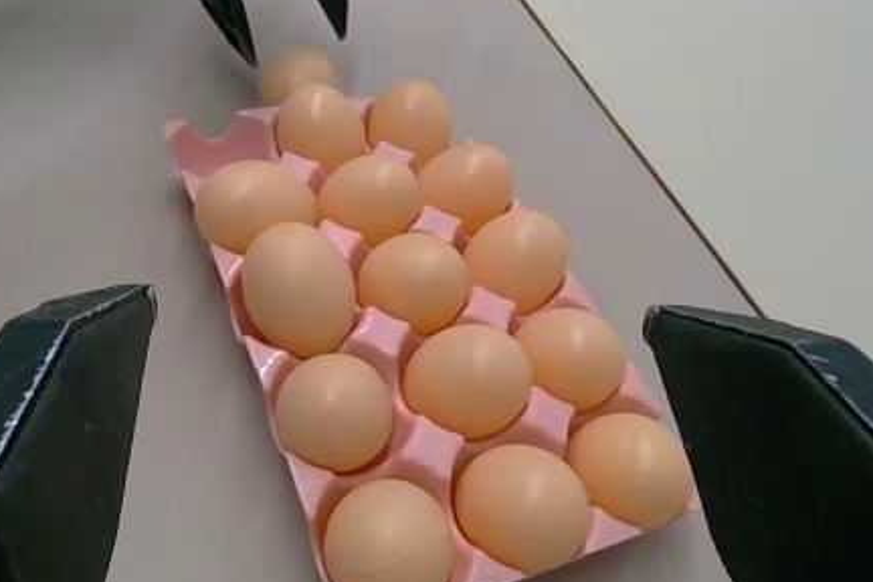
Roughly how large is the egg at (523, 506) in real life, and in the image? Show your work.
Physical size ~ 4.2 cm
Opposite edges: (460, 475), (585, 537)
Apparent size = sqrt((585 - 460)**2 + (537 - 475)**2) = 140 px
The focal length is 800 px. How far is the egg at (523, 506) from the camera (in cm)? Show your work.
Depth = focal length * physical size / apparent size = 800 * 4.2 / 140 = 24.0 cm
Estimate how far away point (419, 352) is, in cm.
28.0
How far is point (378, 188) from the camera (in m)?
0.32
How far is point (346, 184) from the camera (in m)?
0.32
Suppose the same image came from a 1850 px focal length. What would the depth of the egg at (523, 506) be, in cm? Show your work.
Depth = focal length * physical size / apparent size = 1850 * 4.2 / 140 = 55.5 cm
